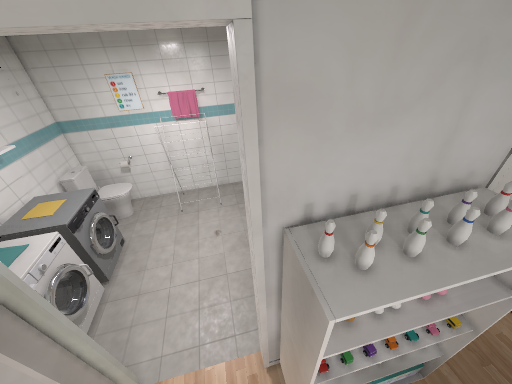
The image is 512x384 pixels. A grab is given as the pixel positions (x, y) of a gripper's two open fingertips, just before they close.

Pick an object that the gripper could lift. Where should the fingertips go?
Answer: [[321, 225], [338, 235]]

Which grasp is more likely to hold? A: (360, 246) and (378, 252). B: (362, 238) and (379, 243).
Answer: B

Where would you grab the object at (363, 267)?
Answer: [[357, 236], [384, 247]]

